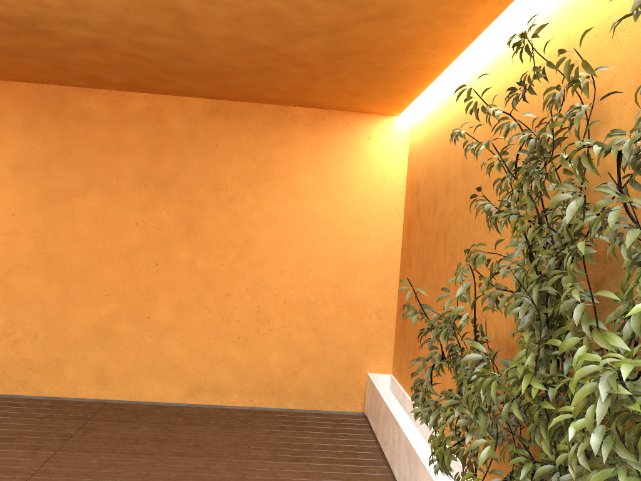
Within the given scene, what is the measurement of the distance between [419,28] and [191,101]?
2.84m

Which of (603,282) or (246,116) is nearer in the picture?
(603,282)

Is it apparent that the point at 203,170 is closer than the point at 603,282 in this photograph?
No

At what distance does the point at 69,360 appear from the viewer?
5377 mm

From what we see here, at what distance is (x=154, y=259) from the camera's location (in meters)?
5.42

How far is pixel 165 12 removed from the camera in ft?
10.8

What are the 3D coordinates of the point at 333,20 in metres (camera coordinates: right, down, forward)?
(0.07, -1.28, 3.24)

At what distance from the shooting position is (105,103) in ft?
17.6

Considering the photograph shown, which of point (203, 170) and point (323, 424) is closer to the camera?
point (323, 424)

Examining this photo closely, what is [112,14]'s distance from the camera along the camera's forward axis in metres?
3.41

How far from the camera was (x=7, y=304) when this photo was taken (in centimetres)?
533

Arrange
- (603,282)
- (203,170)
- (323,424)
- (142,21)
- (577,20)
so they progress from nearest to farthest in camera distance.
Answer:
1. (603,282)
2. (577,20)
3. (142,21)
4. (323,424)
5. (203,170)

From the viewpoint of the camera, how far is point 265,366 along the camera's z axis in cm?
551

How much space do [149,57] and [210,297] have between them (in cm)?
232

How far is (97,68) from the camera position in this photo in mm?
4644

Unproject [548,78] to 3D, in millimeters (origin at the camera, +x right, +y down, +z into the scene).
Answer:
(1088, -772, 2648)

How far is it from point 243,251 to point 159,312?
3.32ft

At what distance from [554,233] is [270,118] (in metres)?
3.91

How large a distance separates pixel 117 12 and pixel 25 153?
2590 mm

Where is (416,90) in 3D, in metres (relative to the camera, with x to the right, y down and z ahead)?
(0.80, -1.24, 4.60)

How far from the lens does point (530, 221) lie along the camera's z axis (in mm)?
2207

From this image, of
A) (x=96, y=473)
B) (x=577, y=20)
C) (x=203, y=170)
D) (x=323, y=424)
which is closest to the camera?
(x=577, y=20)

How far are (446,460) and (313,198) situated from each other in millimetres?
3701
